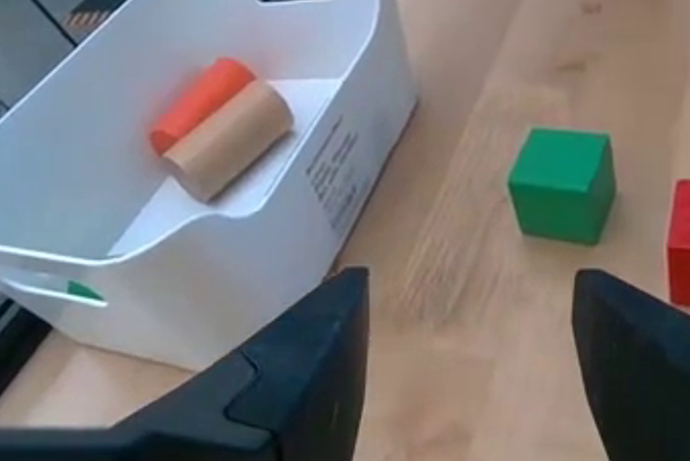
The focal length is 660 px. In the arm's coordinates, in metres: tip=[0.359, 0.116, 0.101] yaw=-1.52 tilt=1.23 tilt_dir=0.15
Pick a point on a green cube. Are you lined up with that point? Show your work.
Green cube: pixel (563, 185)
Going straight down, the gripper lands: below the image
Offset right in the image ~ 0.022 m
Offset up in the image ~ 0.105 m
Image right, in the arm's axes = (cos(yaw), sin(yaw)) = (cos(-1.52), sin(-1.52)) = (0.051, -0.999)
Image up, in the arm's axes = (-sin(yaw), cos(yaw)) = (0.999, 0.051)
Move = offset right * image right + offset up * image up = 0.022 * (0.051, -0.999) + 0.105 * (0.999, 0.051) = (0.106, -0.017) m
Target = tip + move = (0.359, 0.116) + (0.106, -0.017) = (0.465, 0.099) m
Length of the move = sqrt(0.106**2 + (-0.017)**2) = 0.107 m
Lined up (within 0.02 m)? 0.107 >= 0.02, so no
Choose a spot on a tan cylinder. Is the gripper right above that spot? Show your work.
Tan cylinder: pixel (222, 128)
Going straight down, the gripper lands: below the image
Offset right in the image ~ -0.125 m
Offset up in the image ~ 0.190 m
Image right, in the arm's axes = (cos(yaw), sin(yaw)) = (cos(-1.52), sin(-1.52)) = (0.051, -0.999)
Image up, in the arm's axes = (-sin(yaw), cos(yaw)) = (0.999, 0.051)
Move = offset right * image right + offset up * image up = -0.125 * (0.051, -0.999) + 0.190 * (0.999, 0.051) = (0.183, 0.135) m
Target = tip + move = (0.359, 0.116) + (0.183, 0.135) = (0.542, 0.251) m
Length of the move = sqrt(0.183**2 + 0.135**2) = 0.227 m
Lined up (within 0.02 m)? 0.227 >= 0.02, so no
